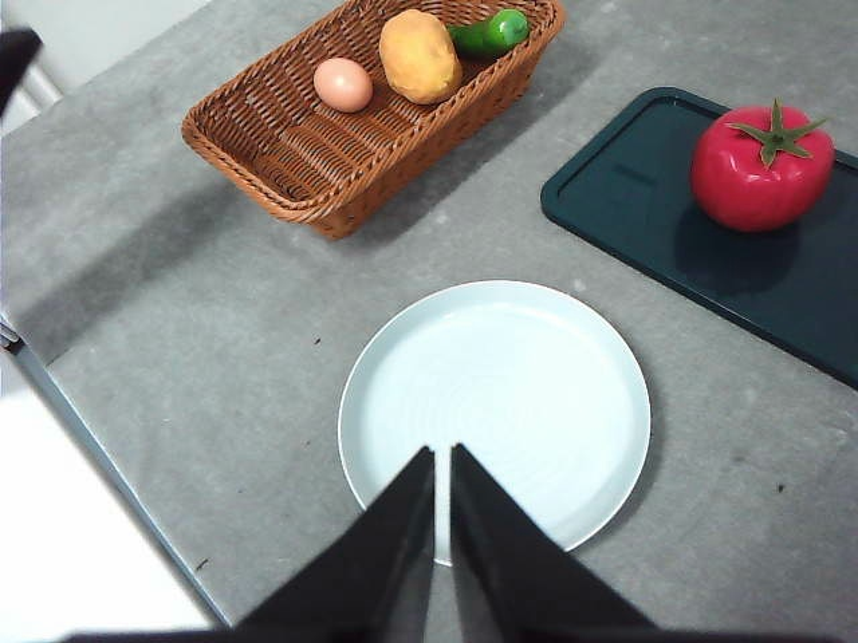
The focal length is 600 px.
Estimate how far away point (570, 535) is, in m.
0.322
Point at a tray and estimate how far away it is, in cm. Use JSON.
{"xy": [670, 216], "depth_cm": 42.9}
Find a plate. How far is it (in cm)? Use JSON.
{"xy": [495, 409], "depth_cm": 37.6}
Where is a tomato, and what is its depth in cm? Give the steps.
Position in the image: (760, 166)
Edge pixels: (763, 107), (763, 231)
Span in pixels = 231 − 107 = 124 px
Actual span ≈ 7.6 cm
Distance from the camera = focal length × actual span ÷ span in pixels = 600 × 7.6 ÷ 124 = 36.8 cm
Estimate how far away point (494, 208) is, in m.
0.469
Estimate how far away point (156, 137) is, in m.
0.604
